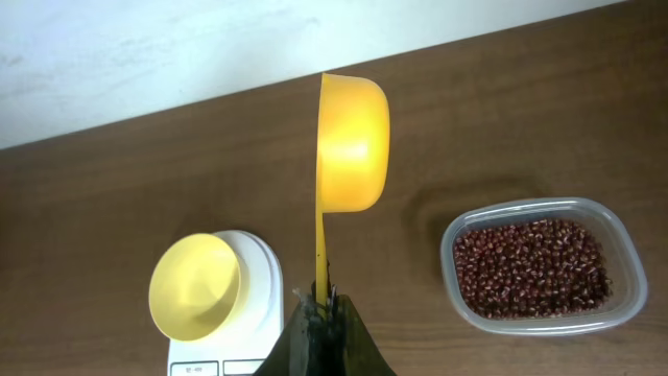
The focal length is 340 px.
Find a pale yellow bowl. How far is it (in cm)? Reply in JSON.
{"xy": [195, 280], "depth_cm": 43.3}
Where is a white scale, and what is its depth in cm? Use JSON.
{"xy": [231, 353], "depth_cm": 40.6}
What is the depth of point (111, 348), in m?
0.477
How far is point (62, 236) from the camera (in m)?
0.584
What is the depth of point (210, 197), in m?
0.528
